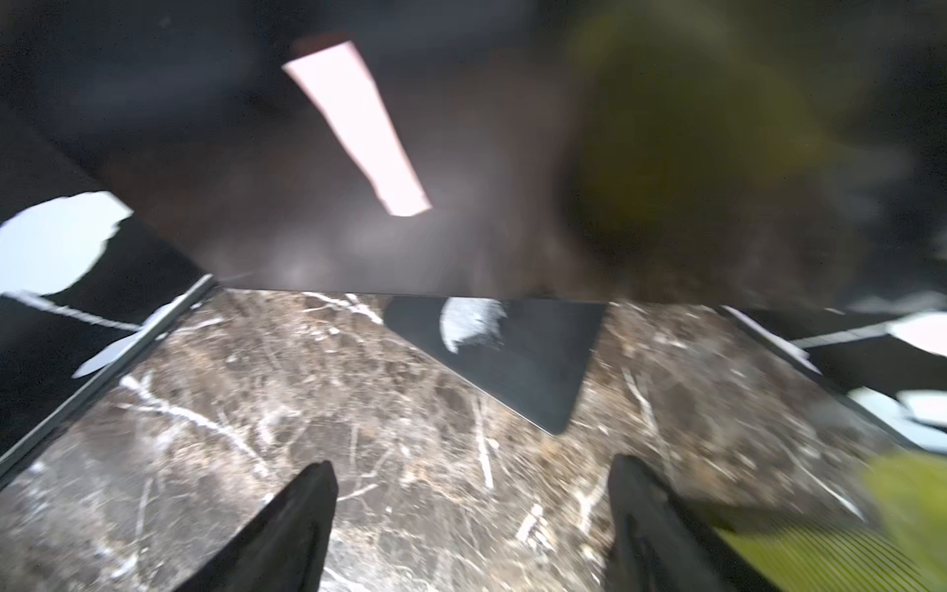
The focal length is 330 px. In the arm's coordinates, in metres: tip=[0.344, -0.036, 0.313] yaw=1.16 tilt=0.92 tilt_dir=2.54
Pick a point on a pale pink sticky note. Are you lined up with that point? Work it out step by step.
Pale pink sticky note: pixel (330, 75)
Where the gripper would land, going straight down: (399, 456)
Error right in the image ~ -0.051 m
Error up in the image ~ 0.113 m
Image right, in the arm's axes = (cos(yaw), sin(yaw)) = (cos(1.16), sin(1.16)) = (0.399, 0.917)
Image up, in the arm's axes = (-sin(yaw), cos(yaw)) = (-0.917, 0.399)
Move = error right * image right + error up * image up = -0.051 * (0.399, 0.917) + 0.113 * (-0.917, 0.399) = (-0.124, -0.002) m
Target = tip + move = (0.344, -0.036) + (-0.124, -0.002) = (0.220, -0.038) m
Length of the move = sqrt((-0.124)**2 + (-0.002)**2) = 0.124 m
Lined up (within 0.02 m)? 0.124 >= 0.02, so no
